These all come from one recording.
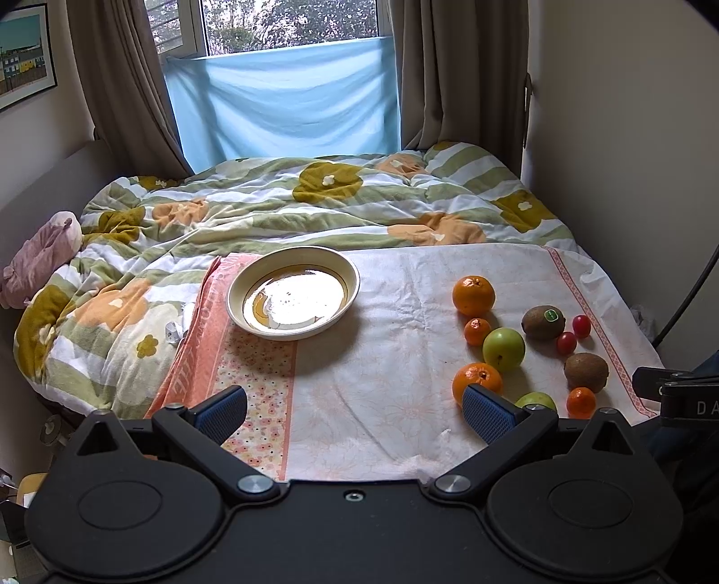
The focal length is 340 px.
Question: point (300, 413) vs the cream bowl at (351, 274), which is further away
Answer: the cream bowl at (351, 274)

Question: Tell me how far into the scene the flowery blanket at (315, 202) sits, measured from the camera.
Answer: 1081 millimetres

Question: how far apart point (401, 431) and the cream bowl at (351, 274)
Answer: 245 millimetres

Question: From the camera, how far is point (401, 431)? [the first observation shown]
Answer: 345 millimetres

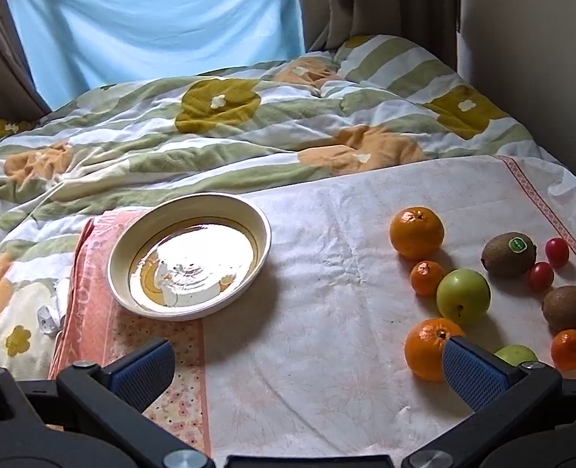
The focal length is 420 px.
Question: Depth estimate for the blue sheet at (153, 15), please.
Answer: 1433 millimetres

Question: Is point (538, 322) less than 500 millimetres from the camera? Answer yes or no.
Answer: yes

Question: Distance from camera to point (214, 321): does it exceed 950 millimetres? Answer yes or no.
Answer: no

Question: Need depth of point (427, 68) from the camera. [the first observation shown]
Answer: 1068 millimetres

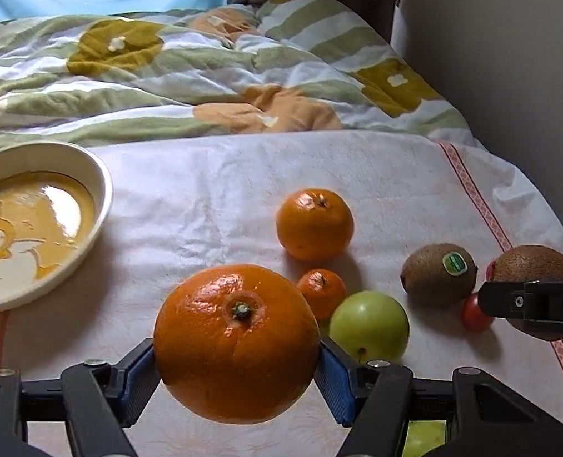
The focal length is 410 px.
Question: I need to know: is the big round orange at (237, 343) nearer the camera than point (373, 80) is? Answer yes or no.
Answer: yes

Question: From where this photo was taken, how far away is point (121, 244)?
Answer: 322 millimetres

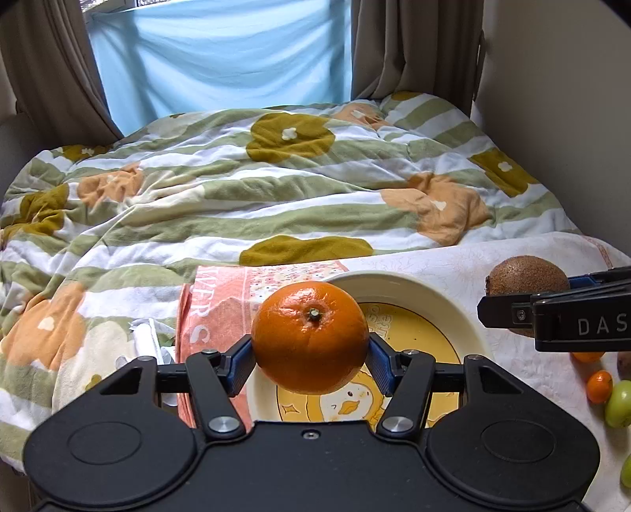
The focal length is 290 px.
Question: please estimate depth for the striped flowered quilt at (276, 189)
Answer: 681 millimetres

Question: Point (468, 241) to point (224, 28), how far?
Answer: 1257 millimetres

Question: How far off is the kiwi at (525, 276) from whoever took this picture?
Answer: 131 millimetres

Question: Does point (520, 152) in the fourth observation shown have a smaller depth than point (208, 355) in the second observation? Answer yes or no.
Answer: no

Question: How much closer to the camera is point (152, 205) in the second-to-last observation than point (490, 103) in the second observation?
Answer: 641 millimetres

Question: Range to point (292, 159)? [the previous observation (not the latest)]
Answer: 425 millimetres

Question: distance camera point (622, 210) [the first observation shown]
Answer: 798 millimetres

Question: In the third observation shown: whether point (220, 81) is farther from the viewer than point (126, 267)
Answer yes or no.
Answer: yes

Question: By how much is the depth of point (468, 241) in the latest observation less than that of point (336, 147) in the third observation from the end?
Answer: 359 millimetres

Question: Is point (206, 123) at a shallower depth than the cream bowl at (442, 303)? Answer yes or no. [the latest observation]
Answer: no

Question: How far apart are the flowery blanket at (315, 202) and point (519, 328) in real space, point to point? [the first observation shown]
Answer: 838 millimetres

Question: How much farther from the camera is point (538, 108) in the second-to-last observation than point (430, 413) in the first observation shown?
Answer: 472 millimetres

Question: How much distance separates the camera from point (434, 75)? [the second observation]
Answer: 1141 millimetres

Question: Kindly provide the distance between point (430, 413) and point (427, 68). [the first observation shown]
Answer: 1321 millimetres

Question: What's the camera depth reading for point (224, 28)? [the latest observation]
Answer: 895 millimetres

